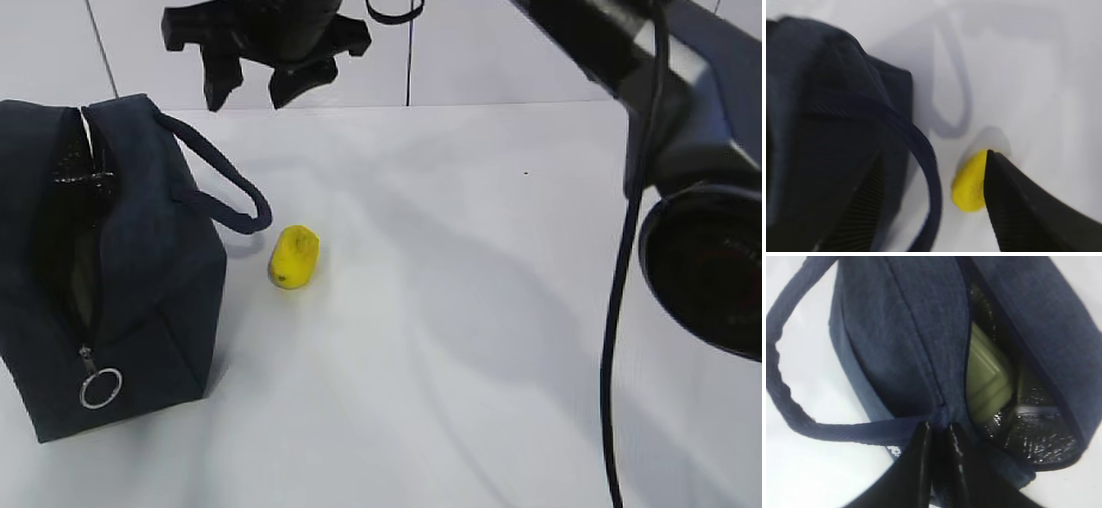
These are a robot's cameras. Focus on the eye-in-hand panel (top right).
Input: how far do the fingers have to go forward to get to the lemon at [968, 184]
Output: 4.8 inches forward.
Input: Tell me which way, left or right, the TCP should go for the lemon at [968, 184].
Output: right
